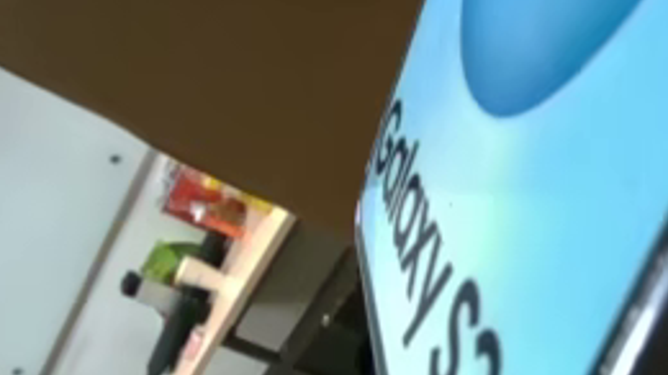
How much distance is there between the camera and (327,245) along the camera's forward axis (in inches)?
98.46

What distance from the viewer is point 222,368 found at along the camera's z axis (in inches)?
107.00

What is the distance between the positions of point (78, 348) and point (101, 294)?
221 millimetres

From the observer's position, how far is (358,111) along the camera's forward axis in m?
0.829

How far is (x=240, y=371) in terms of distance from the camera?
2.721 metres

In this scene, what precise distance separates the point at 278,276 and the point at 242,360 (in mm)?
364

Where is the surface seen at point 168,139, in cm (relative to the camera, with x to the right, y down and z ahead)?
(-15.5, -4.3, 81.7)

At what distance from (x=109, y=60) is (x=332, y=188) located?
0.246 m

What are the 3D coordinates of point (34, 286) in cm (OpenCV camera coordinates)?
(-89.6, 30.5, 258.1)

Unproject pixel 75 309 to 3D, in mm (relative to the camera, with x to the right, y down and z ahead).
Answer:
(-789, 382, 2621)

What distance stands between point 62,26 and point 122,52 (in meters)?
0.052

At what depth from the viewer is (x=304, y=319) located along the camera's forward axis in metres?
2.575

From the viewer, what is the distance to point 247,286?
2082 mm

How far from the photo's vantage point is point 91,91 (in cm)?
78.3

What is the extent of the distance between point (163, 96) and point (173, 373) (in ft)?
5.585

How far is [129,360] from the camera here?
270.2 centimetres

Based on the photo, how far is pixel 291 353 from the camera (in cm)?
254.5
